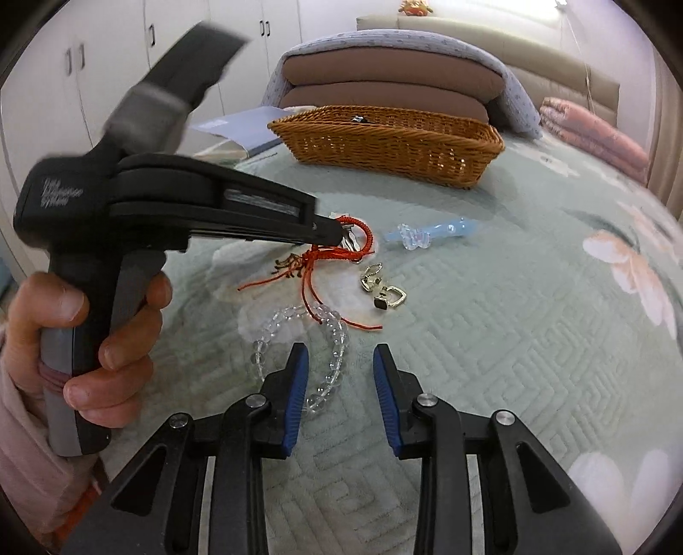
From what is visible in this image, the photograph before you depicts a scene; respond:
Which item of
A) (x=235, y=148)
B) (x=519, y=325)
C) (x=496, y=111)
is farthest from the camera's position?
(x=496, y=111)

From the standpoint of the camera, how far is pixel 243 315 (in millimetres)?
150

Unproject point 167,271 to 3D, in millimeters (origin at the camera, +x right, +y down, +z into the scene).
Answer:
(-145, -11, 187)

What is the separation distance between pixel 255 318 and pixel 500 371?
0.140 metres

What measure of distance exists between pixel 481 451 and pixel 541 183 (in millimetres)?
398

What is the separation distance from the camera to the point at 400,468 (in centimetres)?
8.7

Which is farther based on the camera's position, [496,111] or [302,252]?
[496,111]

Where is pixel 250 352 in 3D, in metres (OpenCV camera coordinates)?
(-0.048, 0.037, 0.132)

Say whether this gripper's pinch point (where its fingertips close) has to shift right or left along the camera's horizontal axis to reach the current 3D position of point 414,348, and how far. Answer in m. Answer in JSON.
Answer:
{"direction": "right", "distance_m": 0.037}

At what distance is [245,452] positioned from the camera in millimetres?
53

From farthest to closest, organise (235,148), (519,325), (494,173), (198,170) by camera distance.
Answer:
1. (235,148)
2. (494,173)
3. (519,325)
4. (198,170)

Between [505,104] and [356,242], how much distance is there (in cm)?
72.2

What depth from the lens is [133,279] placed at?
3.12 inches

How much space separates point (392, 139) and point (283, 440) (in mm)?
264

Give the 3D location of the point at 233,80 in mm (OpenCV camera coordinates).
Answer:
(-599, -1144, 1052)

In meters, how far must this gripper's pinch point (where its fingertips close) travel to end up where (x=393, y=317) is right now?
0.037

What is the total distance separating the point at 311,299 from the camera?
0.157 m

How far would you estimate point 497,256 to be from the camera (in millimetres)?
174

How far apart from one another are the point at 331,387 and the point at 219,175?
0.100 meters

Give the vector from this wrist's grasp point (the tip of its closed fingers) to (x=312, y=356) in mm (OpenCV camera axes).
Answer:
(-15, 0, 0)

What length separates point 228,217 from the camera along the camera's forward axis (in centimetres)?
7.9

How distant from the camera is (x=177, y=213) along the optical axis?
0.063 meters

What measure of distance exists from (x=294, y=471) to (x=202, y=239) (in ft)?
0.669

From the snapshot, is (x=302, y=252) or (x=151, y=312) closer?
(x=151, y=312)

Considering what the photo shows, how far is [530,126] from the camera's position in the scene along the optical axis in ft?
1.626

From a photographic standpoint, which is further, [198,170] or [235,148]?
[235,148]

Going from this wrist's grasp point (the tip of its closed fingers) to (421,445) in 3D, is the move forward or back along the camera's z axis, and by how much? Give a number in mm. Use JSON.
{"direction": "back", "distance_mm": 66}
